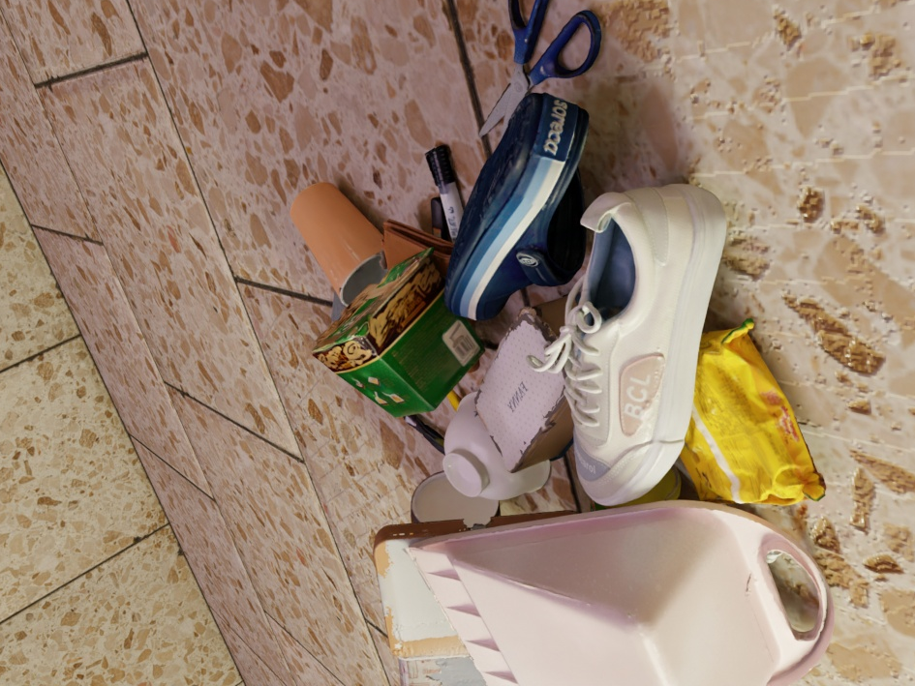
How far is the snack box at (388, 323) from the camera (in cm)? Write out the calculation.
Edges: (431, 249), (326, 366)
True span across the line of sight ~ 13.8 cm
Span in the image = sqrt((431 - 326)**2 + (366 - 249)**2) = 157 px
Focal length ~ 890 px
Distance from the camera = focal length * true span / span in the image = 890 * 13.8 / 157 = 78.2 cm
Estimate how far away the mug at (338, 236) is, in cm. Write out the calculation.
Edges: (312, 184), (369, 285)
True span across the line of sight ~ 11.9 cm
Span in the image = sqrt((369 - 312)**2 + (285 - 184)**2) = 116 px
Distance from the camera = focal length * true span / span in the image = 890 * 11.9 / 116 = 91.3 cm
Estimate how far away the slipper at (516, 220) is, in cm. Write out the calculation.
Edges: (554, 95), (483, 321)
True span across the line of sight ~ 17.2 cm
Span in the image = sqrt((554 - 483)**2 + (321 - 95)**2) = 237 px
Distance from the camera = focal length * true span / span in the image = 890 * 17.2 / 237 = 64.6 cm
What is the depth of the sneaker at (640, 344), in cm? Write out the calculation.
Edges: (668, 184), (605, 506)
True span across the line of sight ~ 22.0 cm
Span in the image = sqrt((668 - 605)**2 + (506 - 184)**2) = 328 px
Distance from the camera = focal length * true span / span in the image = 890 * 22.0 / 328 = 59.7 cm
